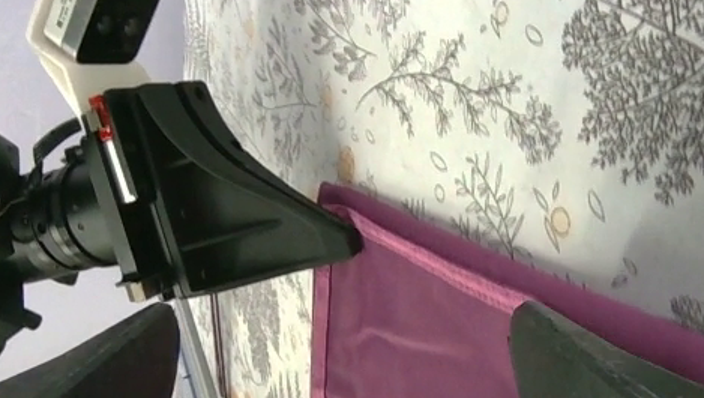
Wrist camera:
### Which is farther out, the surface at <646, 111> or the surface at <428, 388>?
surface at <428, 388>

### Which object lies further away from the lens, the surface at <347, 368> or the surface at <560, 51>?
surface at <347, 368>

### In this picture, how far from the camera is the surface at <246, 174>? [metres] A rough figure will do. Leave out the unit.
0.30

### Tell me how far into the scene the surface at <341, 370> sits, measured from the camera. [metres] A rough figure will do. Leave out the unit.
0.31

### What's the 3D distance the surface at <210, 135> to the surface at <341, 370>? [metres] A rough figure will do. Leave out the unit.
0.13

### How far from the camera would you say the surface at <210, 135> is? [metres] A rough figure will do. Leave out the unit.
0.31

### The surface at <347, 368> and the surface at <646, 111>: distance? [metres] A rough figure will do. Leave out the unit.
0.20

